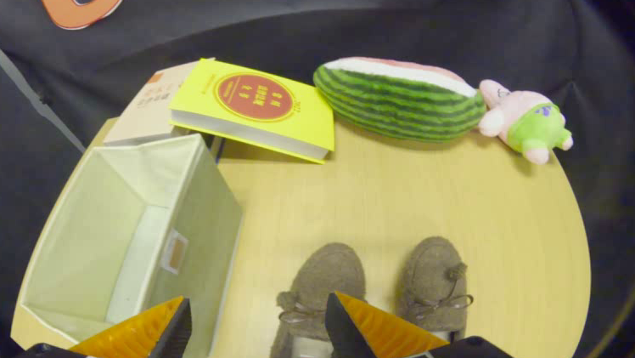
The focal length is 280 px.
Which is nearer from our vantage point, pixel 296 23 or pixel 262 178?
pixel 262 178

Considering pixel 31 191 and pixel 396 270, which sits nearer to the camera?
pixel 396 270

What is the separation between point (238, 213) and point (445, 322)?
0.307 meters

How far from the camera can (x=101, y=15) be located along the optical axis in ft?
1.430

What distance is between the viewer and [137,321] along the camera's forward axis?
0.088 metres

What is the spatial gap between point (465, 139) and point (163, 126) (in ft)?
1.806

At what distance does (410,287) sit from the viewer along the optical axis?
0.259 m

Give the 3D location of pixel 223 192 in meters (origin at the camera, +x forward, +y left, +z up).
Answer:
(0.331, 0.116, -0.019)

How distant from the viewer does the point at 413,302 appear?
24.7 cm

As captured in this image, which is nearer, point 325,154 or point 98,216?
point 98,216

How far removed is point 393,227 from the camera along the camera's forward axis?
37.4cm

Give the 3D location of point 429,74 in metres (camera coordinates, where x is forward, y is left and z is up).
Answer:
(0.395, -0.187, 0.190)

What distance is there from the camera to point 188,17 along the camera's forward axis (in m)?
0.506

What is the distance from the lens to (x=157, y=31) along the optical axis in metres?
0.520

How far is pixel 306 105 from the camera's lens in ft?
1.580

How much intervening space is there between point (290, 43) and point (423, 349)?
2.235 feet

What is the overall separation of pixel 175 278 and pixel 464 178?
17.70 inches
